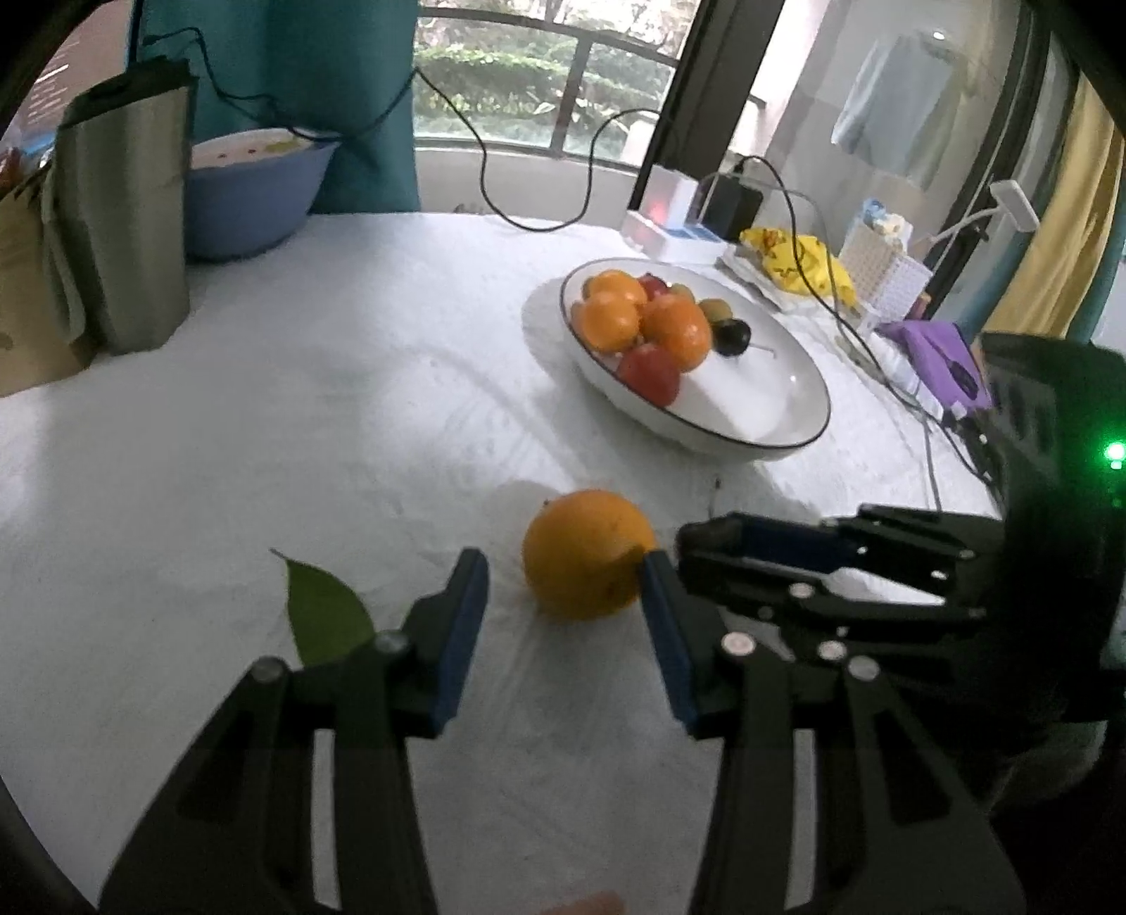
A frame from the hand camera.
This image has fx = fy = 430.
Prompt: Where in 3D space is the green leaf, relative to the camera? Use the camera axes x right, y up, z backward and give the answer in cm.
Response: (-7.5, -5.1, -11.6)

